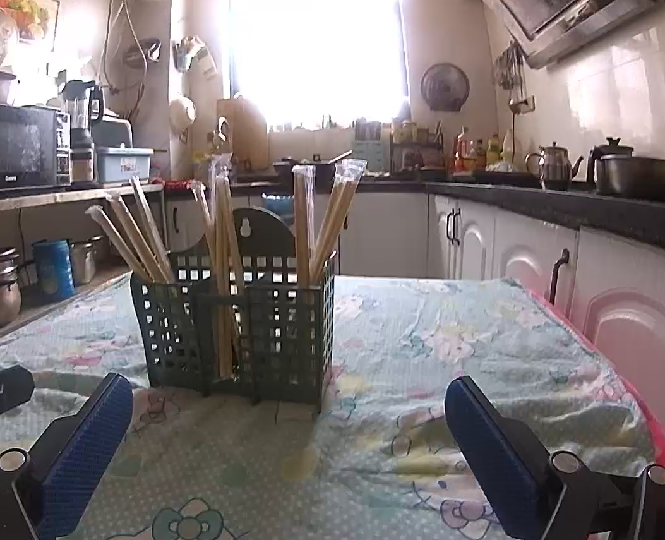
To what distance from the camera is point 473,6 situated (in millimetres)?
1956

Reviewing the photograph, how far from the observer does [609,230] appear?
0.42 meters

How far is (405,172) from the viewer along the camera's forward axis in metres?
2.03

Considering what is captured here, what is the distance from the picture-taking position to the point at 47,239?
1353mm

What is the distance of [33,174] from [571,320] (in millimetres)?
1392

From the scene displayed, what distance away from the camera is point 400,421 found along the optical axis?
28.3 cm

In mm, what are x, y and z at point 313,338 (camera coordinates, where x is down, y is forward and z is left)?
(54, 305, 15)

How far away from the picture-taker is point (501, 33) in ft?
5.90

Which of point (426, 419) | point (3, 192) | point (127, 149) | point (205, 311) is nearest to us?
point (426, 419)

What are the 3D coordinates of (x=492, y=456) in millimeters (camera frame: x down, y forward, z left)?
(44, 79, -39)

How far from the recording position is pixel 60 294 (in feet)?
3.39

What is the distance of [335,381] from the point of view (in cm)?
35.8

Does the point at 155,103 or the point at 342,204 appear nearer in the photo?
the point at 342,204

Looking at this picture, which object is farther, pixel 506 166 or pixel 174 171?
pixel 174 171

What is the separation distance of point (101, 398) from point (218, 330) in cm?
23.8

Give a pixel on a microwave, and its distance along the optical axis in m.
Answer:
[15, 150], 0.808 m

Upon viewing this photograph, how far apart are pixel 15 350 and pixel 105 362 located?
0.535ft

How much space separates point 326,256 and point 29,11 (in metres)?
1.82
